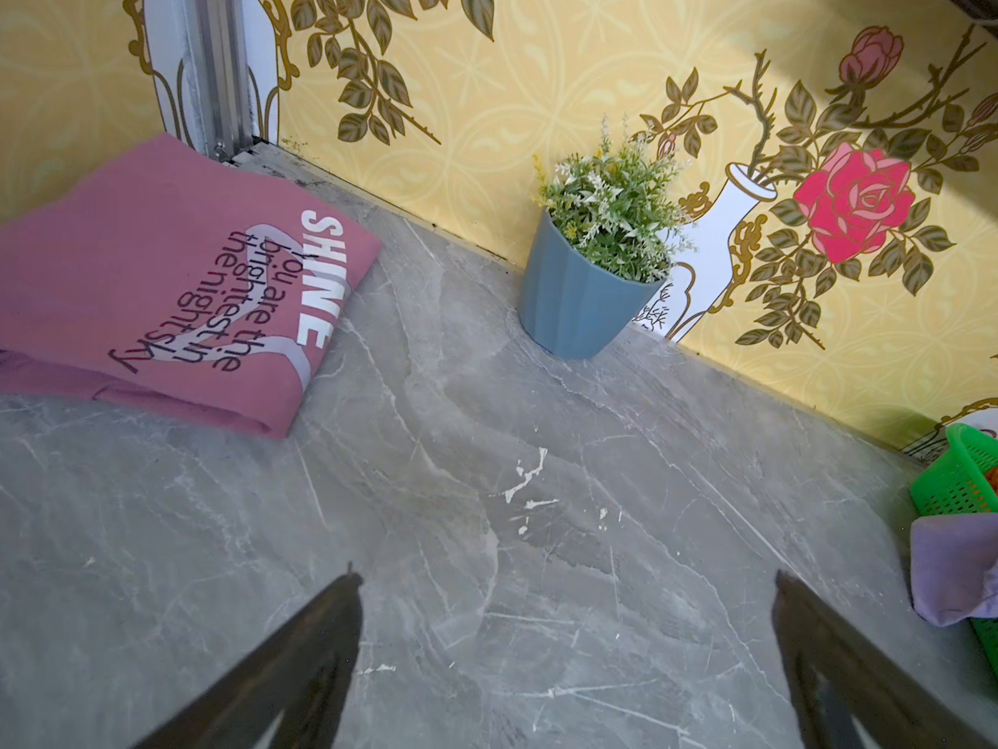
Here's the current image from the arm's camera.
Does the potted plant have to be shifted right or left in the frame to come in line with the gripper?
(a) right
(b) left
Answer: b
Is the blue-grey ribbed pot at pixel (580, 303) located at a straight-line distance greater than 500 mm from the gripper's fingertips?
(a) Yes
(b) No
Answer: b
